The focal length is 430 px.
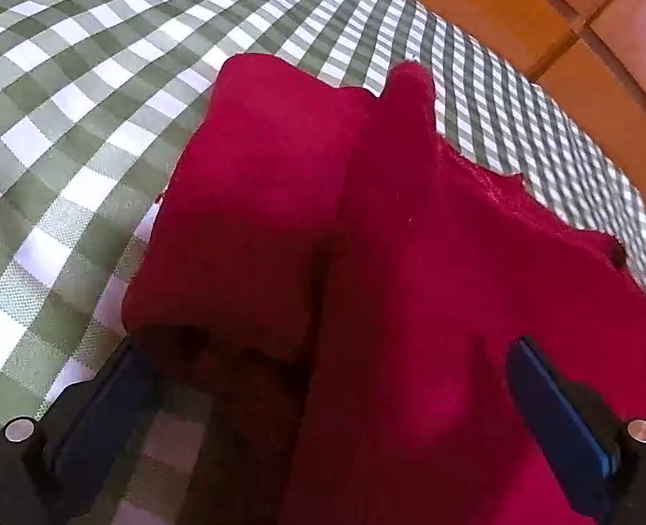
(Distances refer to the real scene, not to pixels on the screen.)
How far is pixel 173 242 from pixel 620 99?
67.0 cm

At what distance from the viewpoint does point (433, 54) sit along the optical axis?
0.384m

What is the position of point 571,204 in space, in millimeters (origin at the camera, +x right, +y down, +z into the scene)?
(245, -53, 377)

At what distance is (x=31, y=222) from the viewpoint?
0.355 feet

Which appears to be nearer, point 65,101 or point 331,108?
point 65,101

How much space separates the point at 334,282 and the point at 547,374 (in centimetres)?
6.9

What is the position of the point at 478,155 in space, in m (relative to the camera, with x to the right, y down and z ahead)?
(0.119, -0.081, 0.312)

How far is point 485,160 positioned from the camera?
313mm

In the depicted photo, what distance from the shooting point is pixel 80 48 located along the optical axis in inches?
5.92

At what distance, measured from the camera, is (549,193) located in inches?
14.14

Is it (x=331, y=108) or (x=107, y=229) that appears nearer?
(x=107, y=229)

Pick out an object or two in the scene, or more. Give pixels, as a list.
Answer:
- red garment [404, 314]

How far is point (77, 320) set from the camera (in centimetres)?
10.5

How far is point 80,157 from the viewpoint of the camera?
0.128 meters

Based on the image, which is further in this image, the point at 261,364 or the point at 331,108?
the point at 331,108

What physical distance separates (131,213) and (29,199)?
3.5 cm

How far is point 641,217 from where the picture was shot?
512 mm

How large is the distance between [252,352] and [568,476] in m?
0.089
